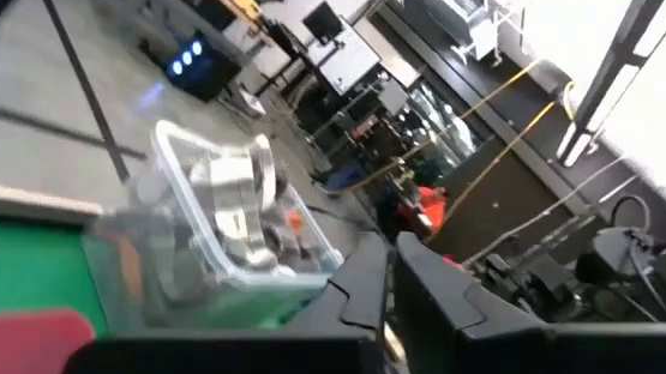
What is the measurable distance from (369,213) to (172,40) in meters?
3.06

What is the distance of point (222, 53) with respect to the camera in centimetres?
336.1

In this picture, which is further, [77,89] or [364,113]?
[364,113]

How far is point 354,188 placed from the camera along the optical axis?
4.92 metres

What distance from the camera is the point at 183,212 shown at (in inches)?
13.48

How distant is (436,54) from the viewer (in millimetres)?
4640

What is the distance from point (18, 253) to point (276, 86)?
16.253ft

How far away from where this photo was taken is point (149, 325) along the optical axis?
1.137 ft

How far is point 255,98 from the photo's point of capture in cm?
455.1

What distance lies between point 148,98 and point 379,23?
3.14 meters

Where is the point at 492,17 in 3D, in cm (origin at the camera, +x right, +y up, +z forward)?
(169.7, 180.3, 402.2)

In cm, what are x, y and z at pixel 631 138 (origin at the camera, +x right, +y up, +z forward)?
(313.9, 51.1, 389.8)

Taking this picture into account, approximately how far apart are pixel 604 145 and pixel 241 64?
3800mm

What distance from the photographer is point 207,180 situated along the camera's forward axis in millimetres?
387

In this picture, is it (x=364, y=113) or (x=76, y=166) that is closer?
(x=76, y=166)

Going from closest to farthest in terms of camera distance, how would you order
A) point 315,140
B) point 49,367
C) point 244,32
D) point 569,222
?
point 49,367
point 244,32
point 569,222
point 315,140

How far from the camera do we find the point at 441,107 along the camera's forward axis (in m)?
4.54

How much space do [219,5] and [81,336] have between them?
3.54 m

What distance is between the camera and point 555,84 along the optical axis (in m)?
4.27

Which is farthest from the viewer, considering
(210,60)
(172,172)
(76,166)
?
(210,60)

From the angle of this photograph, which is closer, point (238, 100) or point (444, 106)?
point (238, 100)

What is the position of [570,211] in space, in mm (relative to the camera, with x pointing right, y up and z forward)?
(2497, -258, 3946)

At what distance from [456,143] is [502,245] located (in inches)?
49.16
